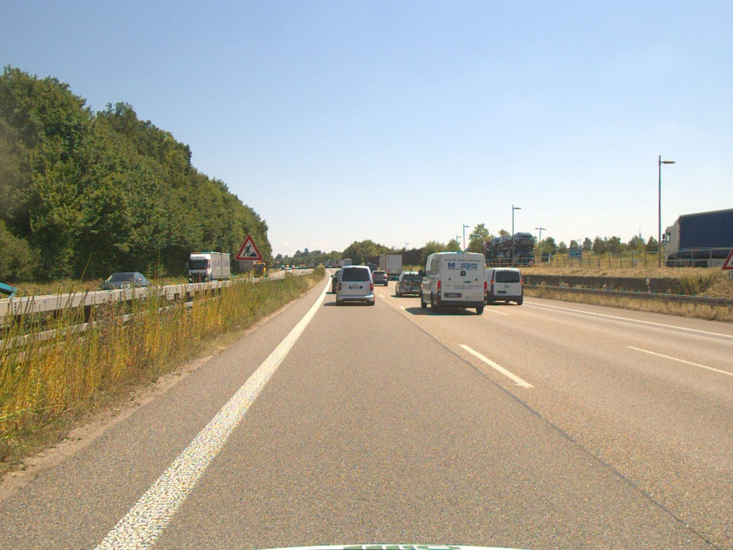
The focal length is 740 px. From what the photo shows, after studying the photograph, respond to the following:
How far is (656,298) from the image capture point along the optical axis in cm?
3257

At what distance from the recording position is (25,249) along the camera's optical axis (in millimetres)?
60216

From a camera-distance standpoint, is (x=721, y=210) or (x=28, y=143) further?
(x=28, y=143)

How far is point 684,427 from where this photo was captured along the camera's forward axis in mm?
7659

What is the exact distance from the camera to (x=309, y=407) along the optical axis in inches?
335

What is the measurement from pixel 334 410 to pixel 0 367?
145 inches

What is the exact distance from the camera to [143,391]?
9.64 meters

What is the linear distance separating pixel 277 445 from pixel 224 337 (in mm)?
10376

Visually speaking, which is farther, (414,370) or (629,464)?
(414,370)

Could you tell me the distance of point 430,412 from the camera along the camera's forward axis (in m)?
8.25

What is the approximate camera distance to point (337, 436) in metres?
7.08

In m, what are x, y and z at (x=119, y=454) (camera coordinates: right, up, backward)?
(-2.09, -1.45, -6.26)

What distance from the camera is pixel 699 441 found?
278 inches

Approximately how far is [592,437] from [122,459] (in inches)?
169

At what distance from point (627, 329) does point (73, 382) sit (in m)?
16.7

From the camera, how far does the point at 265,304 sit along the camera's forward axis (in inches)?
1049

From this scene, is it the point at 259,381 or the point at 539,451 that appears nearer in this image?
the point at 539,451

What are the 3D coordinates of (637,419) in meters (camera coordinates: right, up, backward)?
(2.94, -1.49, -8.04)

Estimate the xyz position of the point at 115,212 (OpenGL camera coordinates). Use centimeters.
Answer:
(-2609, 619, -7683)

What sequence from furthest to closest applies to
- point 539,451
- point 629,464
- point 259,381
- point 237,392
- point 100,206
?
point 100,206
point 259,381
point 237,392
point 539,451
point 629,464

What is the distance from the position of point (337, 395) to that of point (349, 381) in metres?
1.22

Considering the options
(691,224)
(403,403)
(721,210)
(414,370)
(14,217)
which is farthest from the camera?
(14,217)

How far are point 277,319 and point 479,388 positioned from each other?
47.9ft
